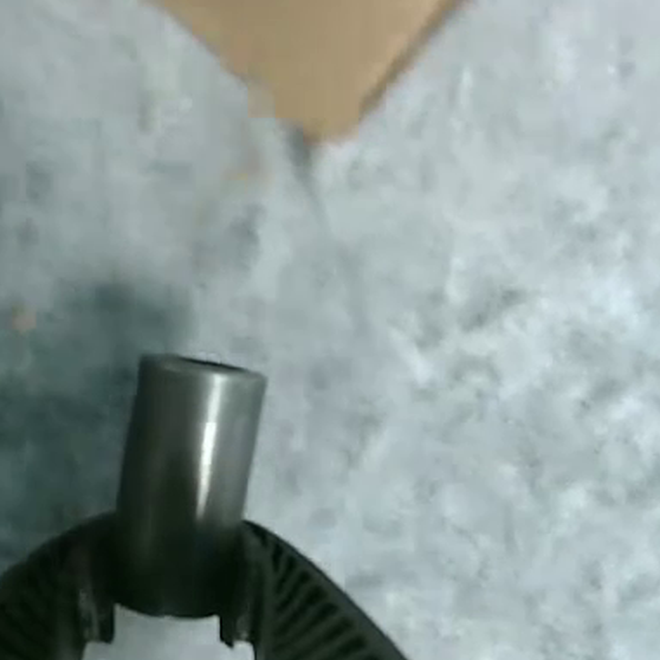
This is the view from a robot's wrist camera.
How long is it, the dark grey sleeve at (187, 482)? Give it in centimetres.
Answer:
3.8 centimetres
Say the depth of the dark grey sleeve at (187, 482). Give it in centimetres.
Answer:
11.1 centimetres
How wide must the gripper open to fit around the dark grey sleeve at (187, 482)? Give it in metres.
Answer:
0.019 metres
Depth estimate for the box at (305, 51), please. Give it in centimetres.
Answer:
13.4 centimetres
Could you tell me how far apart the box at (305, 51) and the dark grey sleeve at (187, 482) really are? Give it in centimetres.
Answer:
7.7 centimetres
